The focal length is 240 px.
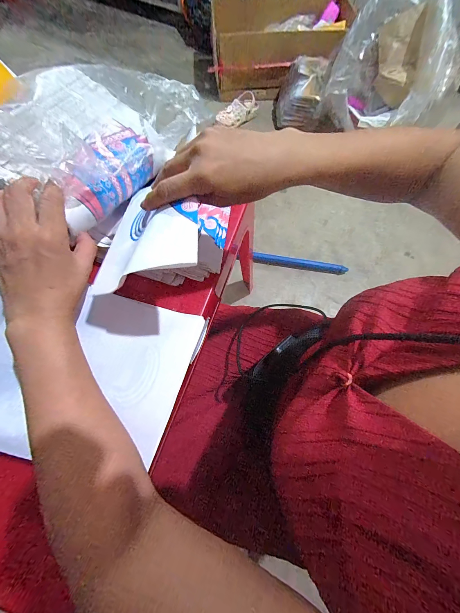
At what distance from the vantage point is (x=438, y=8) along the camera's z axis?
2.786 ft

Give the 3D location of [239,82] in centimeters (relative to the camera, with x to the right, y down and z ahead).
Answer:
(4.7, -115.3, 125.4)

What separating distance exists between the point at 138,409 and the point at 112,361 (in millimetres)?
60

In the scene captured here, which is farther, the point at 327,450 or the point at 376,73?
the point at 376,73

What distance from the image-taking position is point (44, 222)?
22.7cm

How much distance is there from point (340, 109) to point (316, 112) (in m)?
0.107

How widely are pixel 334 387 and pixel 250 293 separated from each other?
70.5 centimetres

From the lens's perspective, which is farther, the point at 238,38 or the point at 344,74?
the point at 238,38

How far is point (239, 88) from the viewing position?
1.293 meters

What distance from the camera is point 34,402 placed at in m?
0.202

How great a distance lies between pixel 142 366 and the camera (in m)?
0.285

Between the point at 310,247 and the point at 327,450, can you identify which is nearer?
the point at 327,450

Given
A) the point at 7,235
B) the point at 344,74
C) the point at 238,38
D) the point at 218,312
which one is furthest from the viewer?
the point at 238,38

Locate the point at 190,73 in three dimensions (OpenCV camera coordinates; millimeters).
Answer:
(-239, -1409, 1472)

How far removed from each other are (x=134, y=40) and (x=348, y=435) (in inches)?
90.92

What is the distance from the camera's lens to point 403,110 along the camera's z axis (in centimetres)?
93.3

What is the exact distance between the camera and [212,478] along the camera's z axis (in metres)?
0.384

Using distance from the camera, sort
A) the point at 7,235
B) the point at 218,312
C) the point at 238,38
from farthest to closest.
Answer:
the point at 238,38 > the point at 218,312 > the point at 7,235

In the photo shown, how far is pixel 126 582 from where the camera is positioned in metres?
0.158

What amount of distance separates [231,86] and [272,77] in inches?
8.67

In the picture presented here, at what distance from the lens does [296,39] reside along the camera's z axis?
117.6 cm

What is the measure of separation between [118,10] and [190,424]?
2808mm

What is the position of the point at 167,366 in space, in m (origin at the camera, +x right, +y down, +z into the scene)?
(-0.076, 0.073, 0.298)
